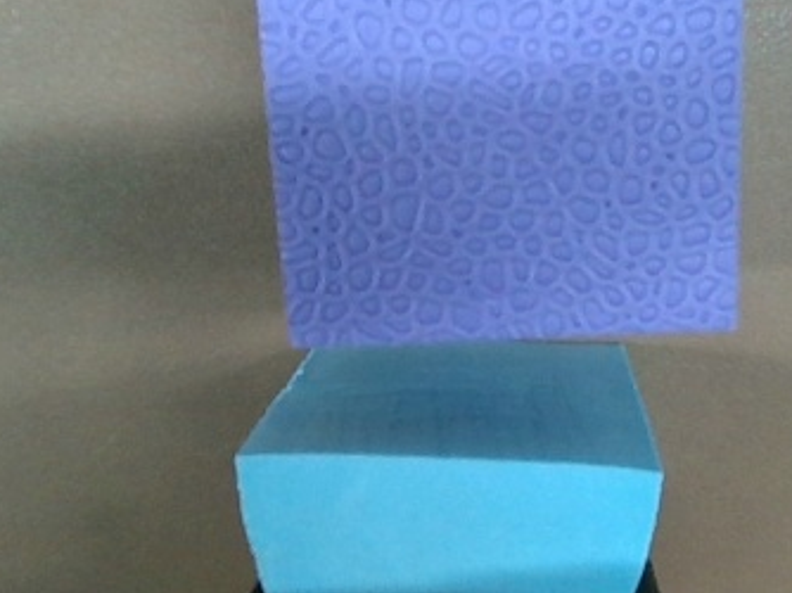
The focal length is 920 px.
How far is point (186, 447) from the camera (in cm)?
19.0
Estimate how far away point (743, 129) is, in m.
0.179
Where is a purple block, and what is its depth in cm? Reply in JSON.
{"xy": [501, 48], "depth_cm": 11.2}
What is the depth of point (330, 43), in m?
0.112
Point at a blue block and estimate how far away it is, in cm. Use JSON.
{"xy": [449, 501], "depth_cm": 13.3}
